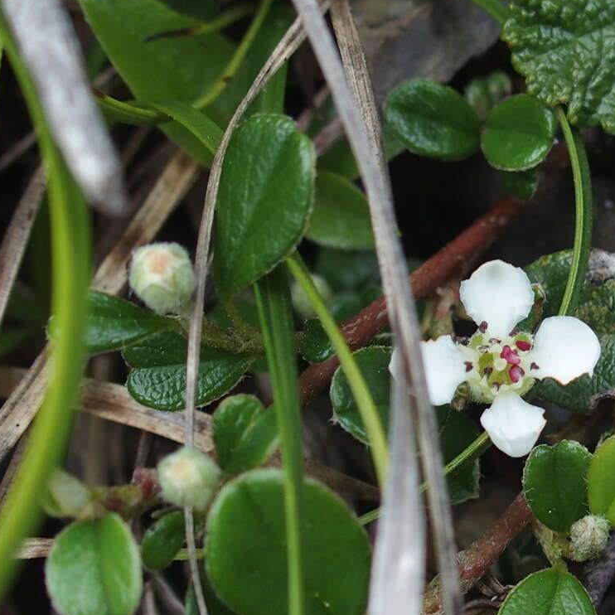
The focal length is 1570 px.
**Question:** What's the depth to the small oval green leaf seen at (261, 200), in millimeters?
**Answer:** About 87 millimeters

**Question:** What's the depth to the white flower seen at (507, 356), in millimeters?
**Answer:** About 91 millimeters

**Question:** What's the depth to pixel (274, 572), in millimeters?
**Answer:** About 81 millimeters

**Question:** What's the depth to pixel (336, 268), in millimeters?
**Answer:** About 103 millimeters

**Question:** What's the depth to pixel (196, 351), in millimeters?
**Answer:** About 89 millimeters

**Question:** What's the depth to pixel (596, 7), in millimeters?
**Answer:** About 101 millimeters

